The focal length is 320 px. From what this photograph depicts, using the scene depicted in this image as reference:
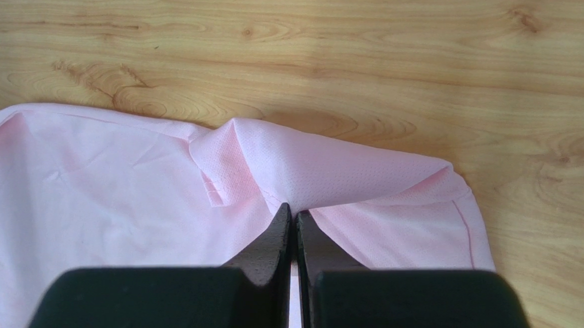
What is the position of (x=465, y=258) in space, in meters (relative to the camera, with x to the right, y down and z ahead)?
(0.092, 0.050, 0.168)

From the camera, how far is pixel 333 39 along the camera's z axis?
182 millimetres

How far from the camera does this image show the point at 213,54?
22.1 cm

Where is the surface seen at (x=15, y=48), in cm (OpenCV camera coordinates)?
(-27.8, -11.6, 32.7)

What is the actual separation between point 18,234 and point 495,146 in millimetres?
490

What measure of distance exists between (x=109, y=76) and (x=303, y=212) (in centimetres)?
23.2

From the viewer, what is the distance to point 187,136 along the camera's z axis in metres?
0.240

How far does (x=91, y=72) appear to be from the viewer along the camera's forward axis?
281 millimetres

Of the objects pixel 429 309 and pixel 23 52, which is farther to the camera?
pixel 23 52

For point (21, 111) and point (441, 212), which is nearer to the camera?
point (441, 212)

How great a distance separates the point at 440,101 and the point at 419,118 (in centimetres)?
1.3

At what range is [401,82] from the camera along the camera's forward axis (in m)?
0.170

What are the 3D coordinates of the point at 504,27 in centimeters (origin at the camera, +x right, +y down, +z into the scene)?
(9.8, -6.3, 14.6)

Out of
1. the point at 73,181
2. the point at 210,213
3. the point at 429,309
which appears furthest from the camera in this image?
the point at 73,181

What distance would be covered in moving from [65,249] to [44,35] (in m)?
0.218

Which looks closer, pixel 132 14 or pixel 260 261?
pixel 260 261

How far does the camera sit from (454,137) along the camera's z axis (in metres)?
0.163

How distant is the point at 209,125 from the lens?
23.2 cm

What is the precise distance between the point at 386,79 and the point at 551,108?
2.99 inches

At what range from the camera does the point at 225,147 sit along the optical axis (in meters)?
0.219

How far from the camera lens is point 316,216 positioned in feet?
0.650

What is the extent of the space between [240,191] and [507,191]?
0.158 m

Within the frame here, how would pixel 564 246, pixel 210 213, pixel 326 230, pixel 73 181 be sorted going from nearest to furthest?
pixel 564 246, pixel 326 230, pixel 210 213, pixel 73 181
